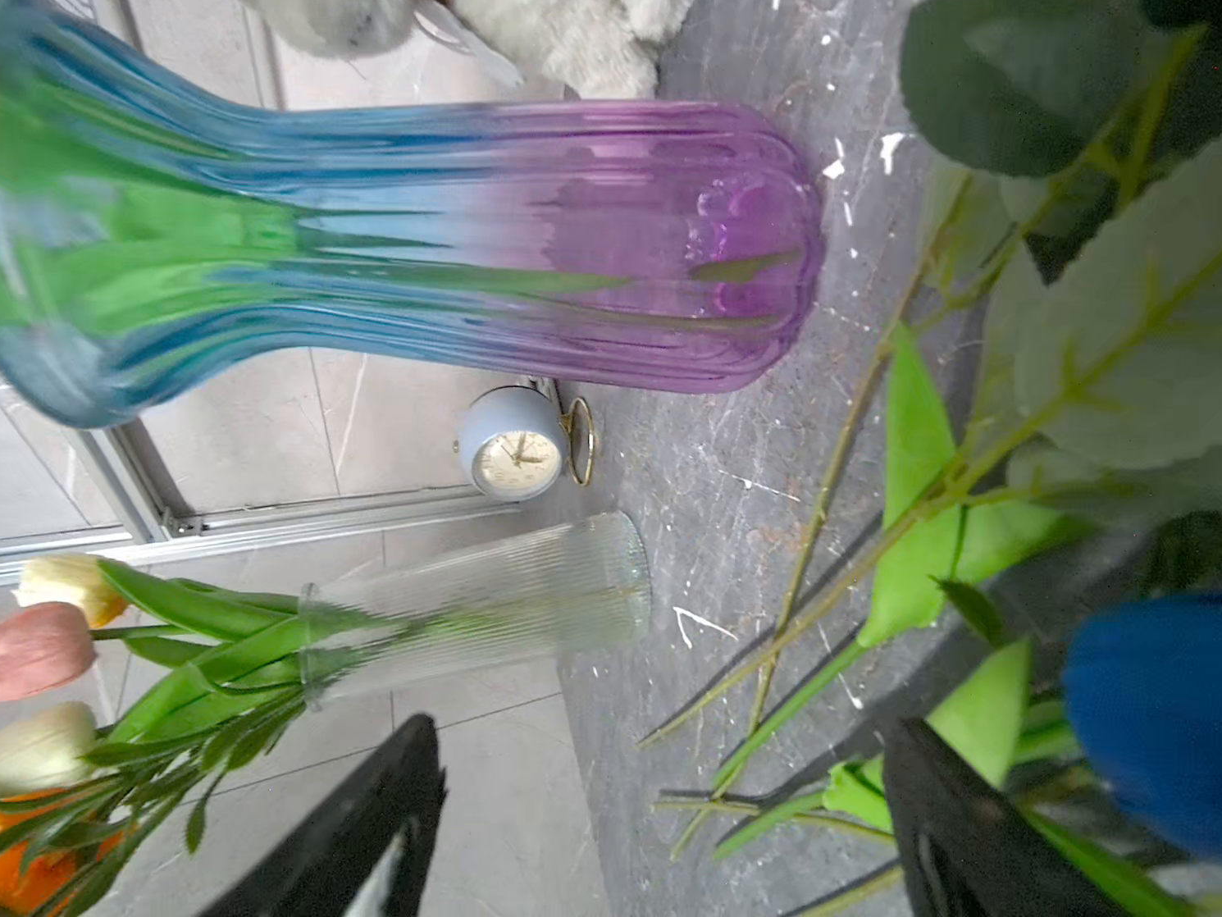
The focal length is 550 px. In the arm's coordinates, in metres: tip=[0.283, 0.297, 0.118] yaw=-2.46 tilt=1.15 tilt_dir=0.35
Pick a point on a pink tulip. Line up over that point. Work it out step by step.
Pink tulip: pixel (25, 655)
Spot straight below the gripper: (1047, 612)
Gap right in the picture ≈ -0.234 m
Gap up in the picture ≈ -0.064 m
Picture right, in the arm's axes = (cos(yaw), sin(yaw)) = (cos(-2.46), sin(-2.46)) = (-0.777, -0.630)
Picture up, in the arm's axes = (-sin(yaw), cos(yaw)) = (0.630, -0.777)
Move = gap right × picture right + gap up × picture up = -0.234 × (-0.777, -0.630) + (-0.064) × (0.630, -0.777) = (0.141, 0.197) m
Goal = tip + move = (0.283, 0.297) + (0.141, 0.197) = (0.424, 0.494) m
Distance to move = √(0.141² + 0.197²) = 0.242 m
Lined up to begin with (within 0.02 m)? 0.242 ≥ 0.02, so no
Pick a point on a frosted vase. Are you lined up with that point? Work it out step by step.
Frosted vase: pixel (539, 594)
Spot straight below the gripper: (1047, 612)
Gap right in the picture ≈ -0.252 m
Gap up in the picture ≈ -0.087 m (as if seen from straight overhead; perspective puts the point's pixel above the landing spot)
Picture right, in the arm's axes = (cos(yaw), sin(yaw)) = (cos(-2.46), sin(-2.46)) = (-0.777, -0.630)
Picture up, in the arm's axes = (-sin(yaw), cos(yaw)) = (0.630, -0.777)
Move = gap right × picture right + gap up × picture up = -0.252 × (-0.777, -0.630) + (-0.087) × (0.630, -0.777) = (0.141, 0.226) m
Goal = tip + move = (0.283, 0.297) + (0.141, 0.226) = (0.424, 0.523) m
Distance to move = √(0.141² + 0.226²) = 0.266 m
Lined up (within 0.02 m)? 0.266 ≥ 0.02, so no
